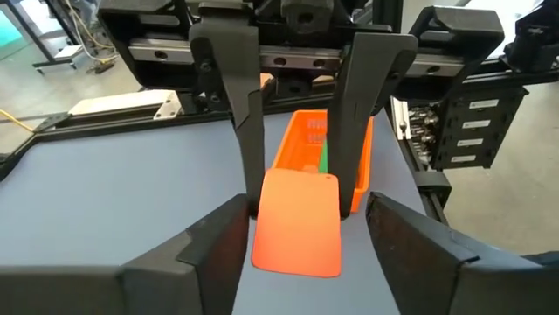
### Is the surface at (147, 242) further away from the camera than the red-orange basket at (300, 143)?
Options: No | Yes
No

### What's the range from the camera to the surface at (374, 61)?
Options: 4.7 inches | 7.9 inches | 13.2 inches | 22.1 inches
4.7 inches

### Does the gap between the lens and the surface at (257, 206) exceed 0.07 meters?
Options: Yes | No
Yes

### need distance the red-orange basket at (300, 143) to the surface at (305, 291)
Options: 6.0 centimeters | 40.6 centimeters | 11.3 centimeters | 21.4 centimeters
21.4 centimeters

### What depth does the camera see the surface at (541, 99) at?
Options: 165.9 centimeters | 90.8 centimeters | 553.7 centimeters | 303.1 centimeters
165.9 centimeters

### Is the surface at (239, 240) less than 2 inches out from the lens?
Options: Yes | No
No

